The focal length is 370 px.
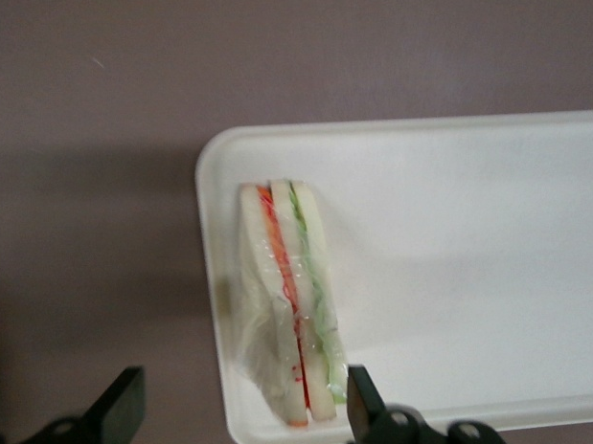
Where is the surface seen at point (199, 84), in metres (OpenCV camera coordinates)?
(-0.064, -0.091, 0.248)

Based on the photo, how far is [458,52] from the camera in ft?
0.831

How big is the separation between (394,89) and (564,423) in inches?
12.92

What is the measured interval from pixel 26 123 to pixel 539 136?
0.358m

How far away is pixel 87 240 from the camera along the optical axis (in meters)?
0.267

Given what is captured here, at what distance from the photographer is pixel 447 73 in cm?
25.6

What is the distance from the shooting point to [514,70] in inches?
10.16

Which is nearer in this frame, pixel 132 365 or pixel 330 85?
pixel 330 85

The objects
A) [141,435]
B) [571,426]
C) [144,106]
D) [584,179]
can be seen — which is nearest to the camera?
[144,106]

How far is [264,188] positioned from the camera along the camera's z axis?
0.259 metres

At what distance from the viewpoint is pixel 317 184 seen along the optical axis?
26.7 centimetres

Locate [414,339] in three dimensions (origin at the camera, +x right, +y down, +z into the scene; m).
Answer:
(0.096, 0.096, 0.300)

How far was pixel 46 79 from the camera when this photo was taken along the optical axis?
242 millimetres

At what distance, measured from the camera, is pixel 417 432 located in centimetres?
9.9

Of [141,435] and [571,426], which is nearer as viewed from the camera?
[141,435]

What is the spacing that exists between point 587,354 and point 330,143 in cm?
28.7

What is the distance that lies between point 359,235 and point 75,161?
0.207m

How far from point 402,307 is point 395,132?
0.445ft

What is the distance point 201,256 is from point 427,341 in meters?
0.193

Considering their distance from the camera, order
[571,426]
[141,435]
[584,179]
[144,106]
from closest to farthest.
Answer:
[144,106], [584,179], [141,435], [571,426]

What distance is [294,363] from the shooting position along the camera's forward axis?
0.201m

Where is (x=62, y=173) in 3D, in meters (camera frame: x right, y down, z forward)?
(-0.161, -0.033, 0.255)

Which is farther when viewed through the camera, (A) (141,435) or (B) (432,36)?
(A) (141,435)
